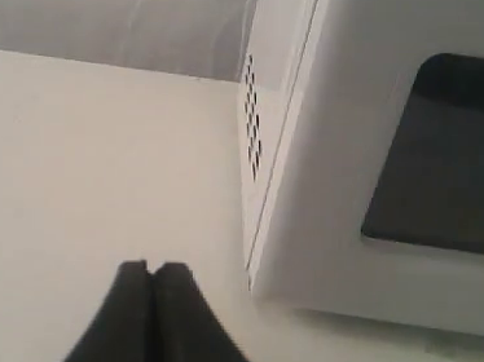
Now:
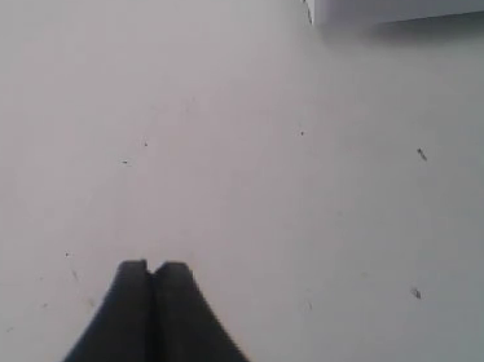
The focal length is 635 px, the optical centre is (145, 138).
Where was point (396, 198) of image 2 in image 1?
out of view
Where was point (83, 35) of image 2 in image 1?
[51, 240]
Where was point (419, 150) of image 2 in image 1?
out of view
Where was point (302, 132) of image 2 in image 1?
out of view
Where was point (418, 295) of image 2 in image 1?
out of view
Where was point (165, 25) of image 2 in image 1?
[125, 250]
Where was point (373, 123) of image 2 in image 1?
out of view
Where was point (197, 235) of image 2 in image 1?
out of view
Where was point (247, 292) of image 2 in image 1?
out of view
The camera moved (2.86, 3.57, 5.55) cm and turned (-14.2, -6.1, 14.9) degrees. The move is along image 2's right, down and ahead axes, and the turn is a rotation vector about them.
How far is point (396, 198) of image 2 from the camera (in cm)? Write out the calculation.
In image 1: out of view, so can't triangulate
Depth ≈ 28.3 cm
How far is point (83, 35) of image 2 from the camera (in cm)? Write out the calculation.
In image 1: (51, 240)
Lens distortion: small
Without the rotation = (51, 240) rotated by (14.2, 6.1, -14.9) degrees = (128, 95)
Parallax in y = 95 − 35 = 60 px
Pixels from centre = 95 − 138 = -43 px
Depth = (focal length × move down − pixels from centre × move ahead) / parallax = (635 × 3.57 − (-43) × 5.55) / 60 = (2266.95 − (-238.65)) / 60 = 2505.6 / 60 = 41.8 cm
